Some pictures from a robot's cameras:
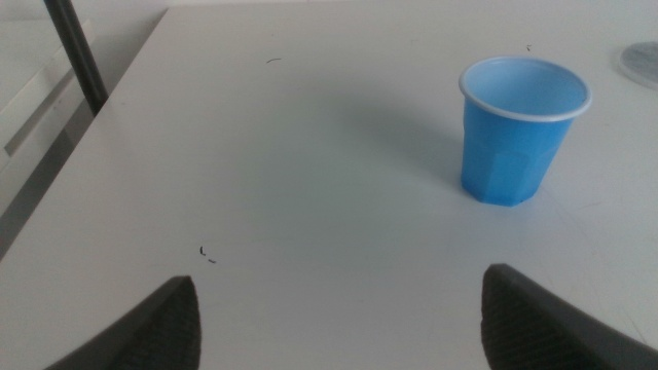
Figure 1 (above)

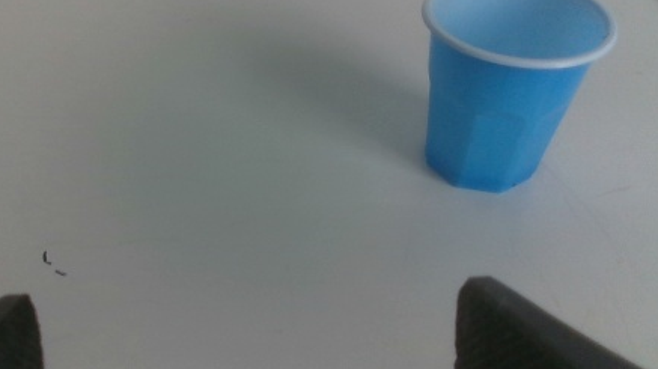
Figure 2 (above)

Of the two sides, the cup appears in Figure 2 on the right.
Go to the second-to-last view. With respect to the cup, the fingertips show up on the left side of the frame.
